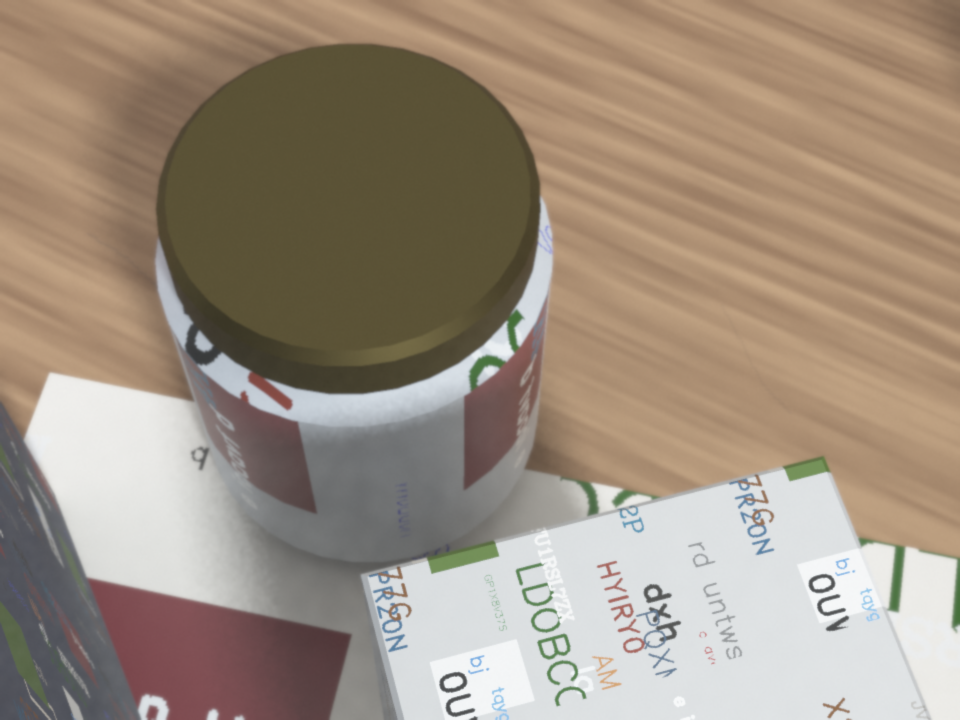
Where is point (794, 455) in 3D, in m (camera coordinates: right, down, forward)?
(0.073, 0.022, 0.374)

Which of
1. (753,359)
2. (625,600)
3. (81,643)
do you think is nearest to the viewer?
(625,600)

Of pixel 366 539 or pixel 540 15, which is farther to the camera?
pixel 540 15

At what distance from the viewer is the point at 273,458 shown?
0.313 m

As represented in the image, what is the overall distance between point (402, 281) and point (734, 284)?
5.36 inches

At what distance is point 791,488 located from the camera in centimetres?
21.9

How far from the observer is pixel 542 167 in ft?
1.348

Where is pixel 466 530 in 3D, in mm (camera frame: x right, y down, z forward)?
(-3, 38, 355)

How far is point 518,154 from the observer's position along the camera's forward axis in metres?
0.296

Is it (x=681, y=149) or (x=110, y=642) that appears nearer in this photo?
(x=110, y=642)

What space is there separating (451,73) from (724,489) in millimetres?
118

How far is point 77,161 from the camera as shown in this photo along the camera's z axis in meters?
0.410

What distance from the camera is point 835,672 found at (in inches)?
8.15

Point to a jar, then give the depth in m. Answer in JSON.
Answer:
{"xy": [358, 296], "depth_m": 0.281}

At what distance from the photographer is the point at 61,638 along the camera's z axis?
246 mm

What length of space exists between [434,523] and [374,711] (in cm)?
4.3

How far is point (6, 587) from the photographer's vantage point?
0.671ft

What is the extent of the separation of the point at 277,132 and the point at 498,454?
8.3 cm
